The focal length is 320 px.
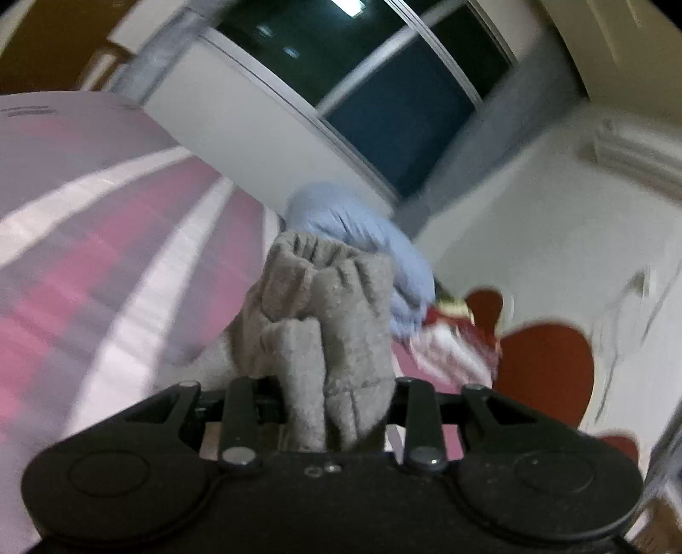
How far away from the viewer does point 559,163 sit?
158.8cm

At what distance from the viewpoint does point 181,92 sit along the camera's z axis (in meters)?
1.21

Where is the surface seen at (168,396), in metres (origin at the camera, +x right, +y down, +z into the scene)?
(-0.051, 0.033, 0.085)

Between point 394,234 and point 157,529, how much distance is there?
938 mm

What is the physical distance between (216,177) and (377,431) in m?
1.09

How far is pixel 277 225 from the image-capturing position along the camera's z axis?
105.9cm

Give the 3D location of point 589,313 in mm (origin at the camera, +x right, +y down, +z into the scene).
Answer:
(1138, 105, 1077)

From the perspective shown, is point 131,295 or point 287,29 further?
point 287,29

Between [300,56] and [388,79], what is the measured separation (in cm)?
50.8

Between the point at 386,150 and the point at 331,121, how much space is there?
14.57 inches

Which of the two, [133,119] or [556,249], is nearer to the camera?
[133,119]

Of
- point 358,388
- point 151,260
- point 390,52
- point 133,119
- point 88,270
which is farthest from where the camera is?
point 390,52

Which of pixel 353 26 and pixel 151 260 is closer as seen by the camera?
pixel 151 260

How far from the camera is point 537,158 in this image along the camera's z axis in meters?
1.77

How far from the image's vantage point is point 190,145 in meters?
1.35

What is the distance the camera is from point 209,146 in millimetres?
1388

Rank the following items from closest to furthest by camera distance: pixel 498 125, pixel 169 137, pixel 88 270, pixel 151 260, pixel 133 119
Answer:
1. pixel 88 270
2. pixel 151 260
3. pixel 133 119
4. pixel 169 137
5. pixel 498 125

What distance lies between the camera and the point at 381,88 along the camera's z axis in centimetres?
151.2

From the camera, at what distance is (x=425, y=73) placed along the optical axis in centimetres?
150.1

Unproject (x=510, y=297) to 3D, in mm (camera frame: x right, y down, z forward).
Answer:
(913, 36, 1462)

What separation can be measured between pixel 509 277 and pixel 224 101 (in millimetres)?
1744

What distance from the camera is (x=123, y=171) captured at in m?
0.51

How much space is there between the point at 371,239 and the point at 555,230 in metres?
1.27
